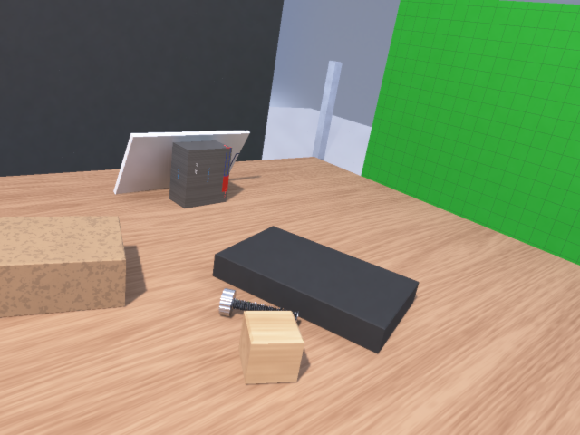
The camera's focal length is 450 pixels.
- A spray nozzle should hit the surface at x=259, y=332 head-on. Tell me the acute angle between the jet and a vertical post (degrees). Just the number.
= 0
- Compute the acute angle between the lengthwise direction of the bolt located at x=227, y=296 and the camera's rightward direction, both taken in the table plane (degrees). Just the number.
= 7
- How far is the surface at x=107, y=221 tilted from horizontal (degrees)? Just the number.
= 0
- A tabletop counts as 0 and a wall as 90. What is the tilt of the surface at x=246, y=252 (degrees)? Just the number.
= 0
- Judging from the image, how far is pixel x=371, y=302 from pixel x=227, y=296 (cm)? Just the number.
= 10.6
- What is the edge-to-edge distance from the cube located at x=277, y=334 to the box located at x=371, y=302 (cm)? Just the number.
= 4.0
